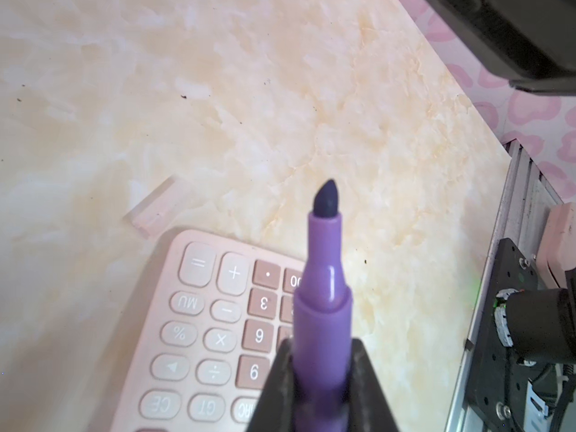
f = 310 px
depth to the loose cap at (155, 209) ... 18.9 cm
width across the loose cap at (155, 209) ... 2.1 cm
